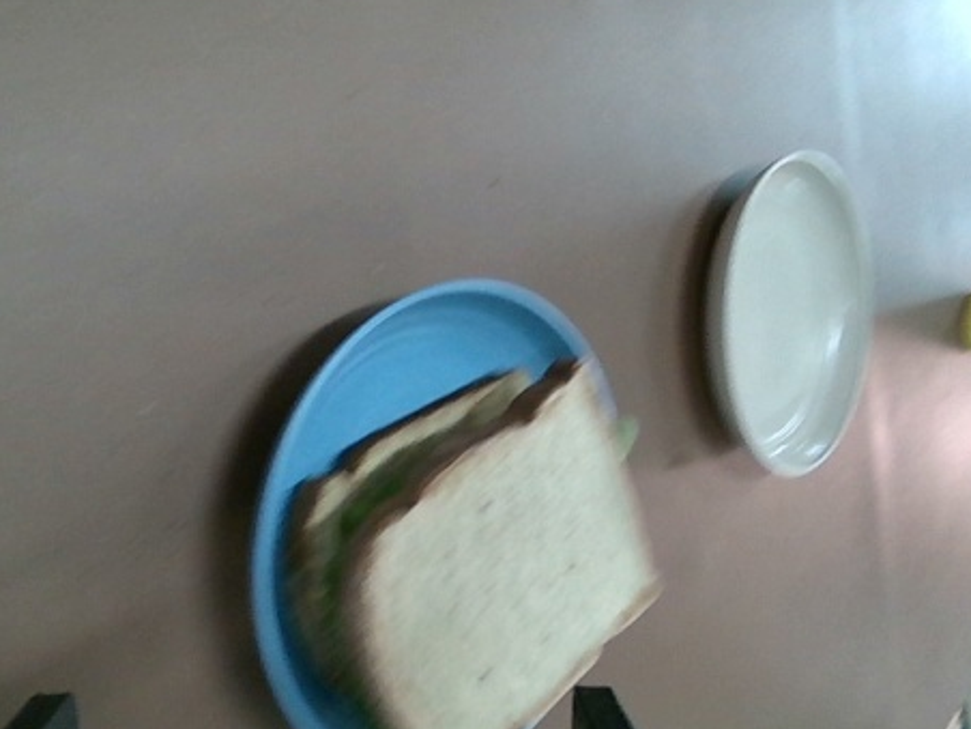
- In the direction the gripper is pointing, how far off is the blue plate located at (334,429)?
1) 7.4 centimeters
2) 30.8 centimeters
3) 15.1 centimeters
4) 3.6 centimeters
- 3
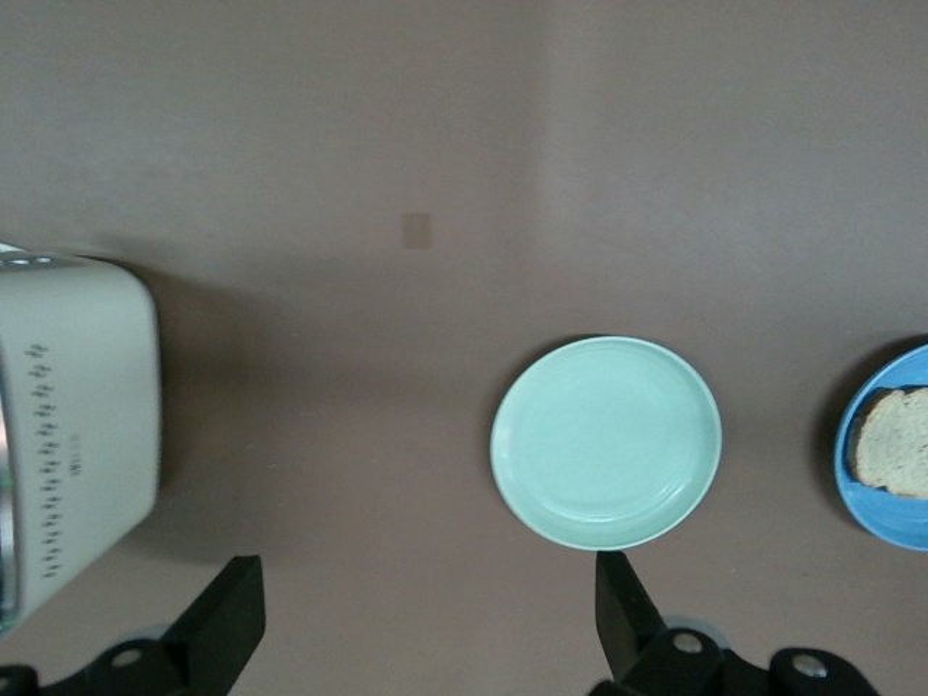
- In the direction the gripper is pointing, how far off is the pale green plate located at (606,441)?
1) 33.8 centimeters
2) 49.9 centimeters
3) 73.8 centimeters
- 1
